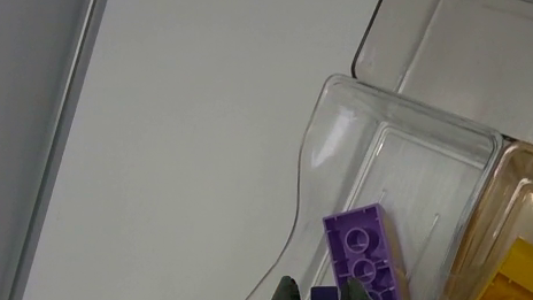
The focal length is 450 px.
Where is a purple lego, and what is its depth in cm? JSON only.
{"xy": [362, 239], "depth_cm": 23.2}
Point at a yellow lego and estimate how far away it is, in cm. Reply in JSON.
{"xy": [523, 299], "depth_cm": 20.2}
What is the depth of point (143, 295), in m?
0.326
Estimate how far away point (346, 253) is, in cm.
23.5
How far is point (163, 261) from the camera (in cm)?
31.9
